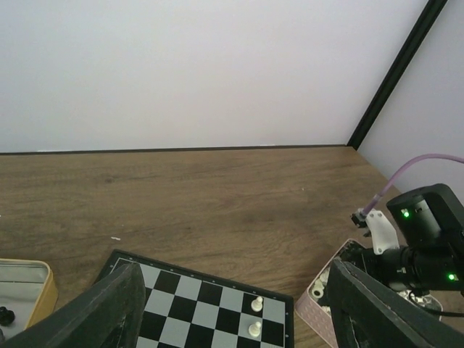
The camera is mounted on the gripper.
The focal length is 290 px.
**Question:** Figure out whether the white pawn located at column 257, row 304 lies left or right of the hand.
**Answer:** right

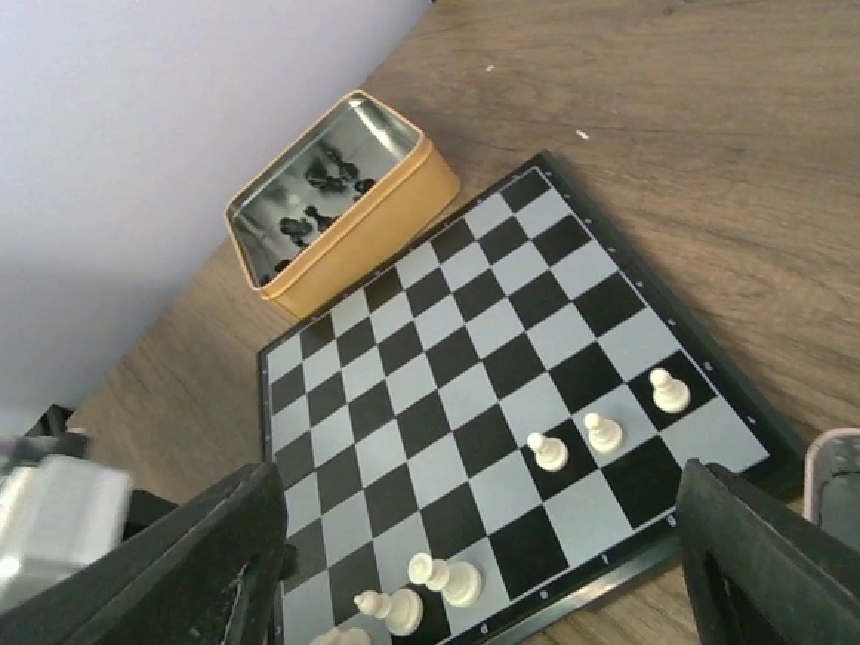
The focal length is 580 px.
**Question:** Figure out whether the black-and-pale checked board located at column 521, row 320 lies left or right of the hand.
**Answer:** right

